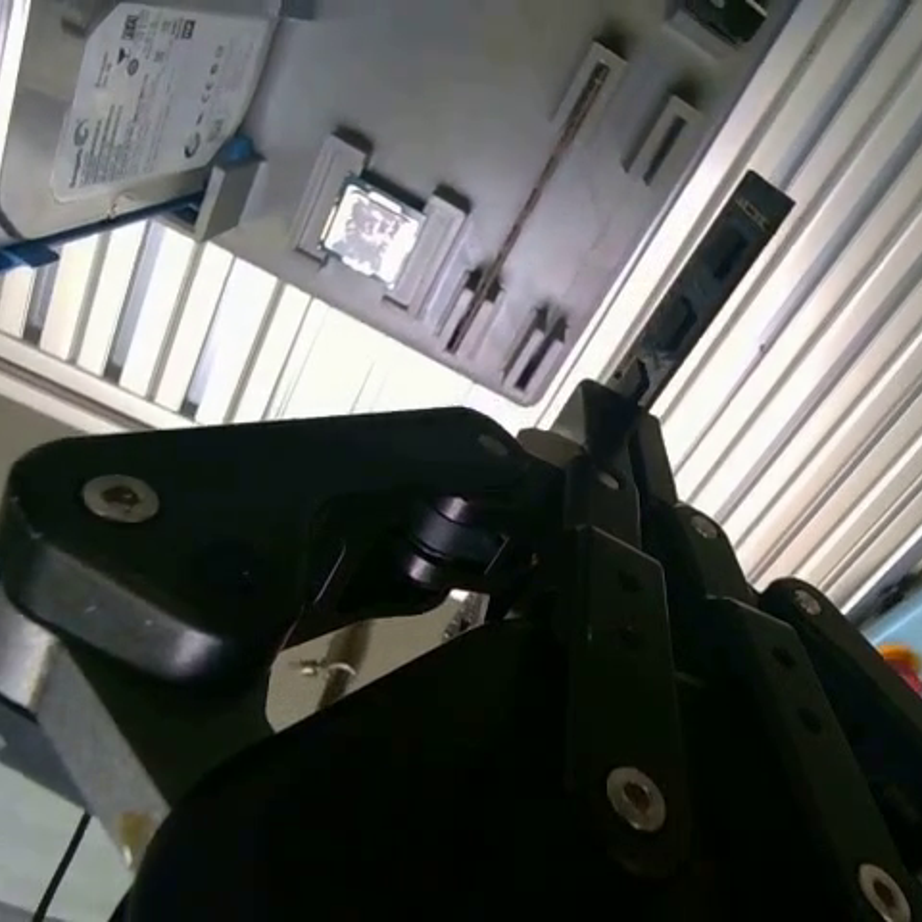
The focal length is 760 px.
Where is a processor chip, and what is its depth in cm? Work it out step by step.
Pixel: (373, 229)
Opposite edges: (333, 213), (412, 253)
Apparent size = √((412 − 333)² + (253 − 213)²) = 89 px
Real size ≈ 3.7 cm
Distance = focal length × real size ÷ apparent size = 760 × 3.7 ÷ 89 = 31.6 cm
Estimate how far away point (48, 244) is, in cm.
23.3
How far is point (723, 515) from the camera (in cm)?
41.9
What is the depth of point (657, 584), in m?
0.095
